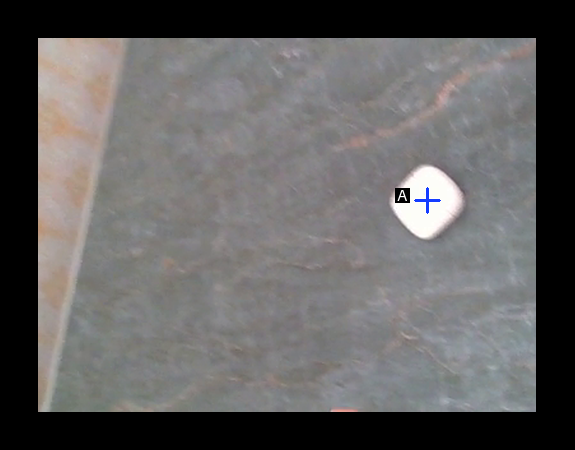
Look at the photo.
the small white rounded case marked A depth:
34 cm.
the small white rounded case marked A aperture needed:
5 cm.
